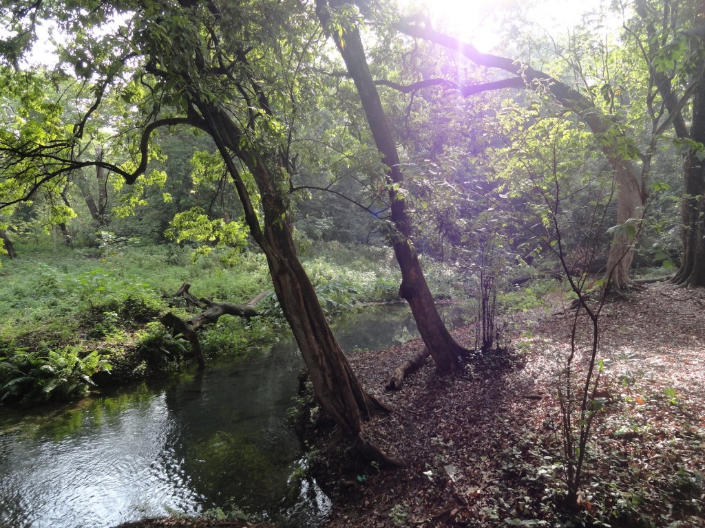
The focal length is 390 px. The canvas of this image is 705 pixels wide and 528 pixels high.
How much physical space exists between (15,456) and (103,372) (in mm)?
3271

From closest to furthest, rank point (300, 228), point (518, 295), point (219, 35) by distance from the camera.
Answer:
point (219, 35), point (518, 295), point (300, 228)

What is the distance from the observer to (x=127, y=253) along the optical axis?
1944 centimetres

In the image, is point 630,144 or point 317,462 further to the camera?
point 317,462

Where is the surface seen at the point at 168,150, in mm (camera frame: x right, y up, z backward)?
(-10836, 6664, -23188)

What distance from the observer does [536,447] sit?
3.91 metres

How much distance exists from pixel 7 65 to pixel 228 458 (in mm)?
6133

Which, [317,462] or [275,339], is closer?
[317,462]

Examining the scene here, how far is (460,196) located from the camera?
5.64 m

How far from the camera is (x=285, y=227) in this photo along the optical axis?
5164 mm

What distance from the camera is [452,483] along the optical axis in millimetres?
3910

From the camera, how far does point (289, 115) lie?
5207 millimetres

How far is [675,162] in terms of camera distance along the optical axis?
16.9 m

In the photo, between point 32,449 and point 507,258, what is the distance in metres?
7.93

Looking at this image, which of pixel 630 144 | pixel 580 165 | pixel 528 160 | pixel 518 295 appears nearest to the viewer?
pixel 630 144

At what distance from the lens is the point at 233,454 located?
5.83 meters

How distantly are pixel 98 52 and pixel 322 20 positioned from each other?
11.8 feet

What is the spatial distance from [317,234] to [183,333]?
18695mm

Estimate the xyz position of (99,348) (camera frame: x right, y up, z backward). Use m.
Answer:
(-6.01, -2.02, -9.36)

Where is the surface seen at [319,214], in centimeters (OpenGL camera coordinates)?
(-269, 410, -3241)

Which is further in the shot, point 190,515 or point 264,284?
point 264,284

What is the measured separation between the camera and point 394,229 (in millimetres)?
5410

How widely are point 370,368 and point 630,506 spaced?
565cm
